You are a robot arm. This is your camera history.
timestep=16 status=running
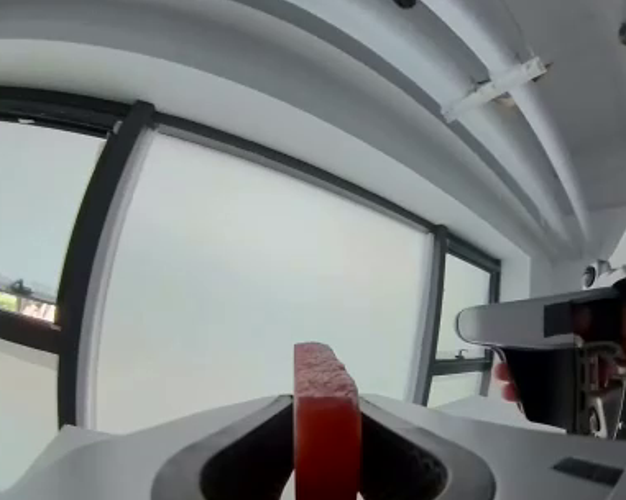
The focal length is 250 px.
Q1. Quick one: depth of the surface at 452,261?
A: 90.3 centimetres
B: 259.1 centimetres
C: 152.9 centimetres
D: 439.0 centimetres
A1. C

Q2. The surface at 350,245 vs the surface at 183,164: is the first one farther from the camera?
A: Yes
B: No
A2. A

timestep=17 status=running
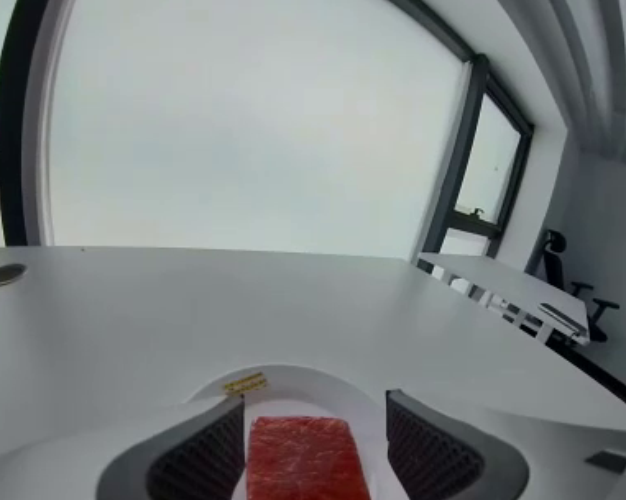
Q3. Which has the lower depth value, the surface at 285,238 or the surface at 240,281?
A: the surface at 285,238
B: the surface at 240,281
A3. B

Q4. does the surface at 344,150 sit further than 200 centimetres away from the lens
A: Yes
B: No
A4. B

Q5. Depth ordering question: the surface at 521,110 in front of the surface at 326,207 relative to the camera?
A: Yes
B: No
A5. B

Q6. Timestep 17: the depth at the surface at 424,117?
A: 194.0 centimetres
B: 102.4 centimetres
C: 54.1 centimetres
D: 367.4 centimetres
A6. B

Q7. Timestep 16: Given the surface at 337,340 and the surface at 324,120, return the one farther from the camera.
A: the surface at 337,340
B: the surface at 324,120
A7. A

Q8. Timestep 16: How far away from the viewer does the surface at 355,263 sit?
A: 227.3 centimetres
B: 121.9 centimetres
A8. B

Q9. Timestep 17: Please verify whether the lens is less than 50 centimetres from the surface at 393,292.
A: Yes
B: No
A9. A

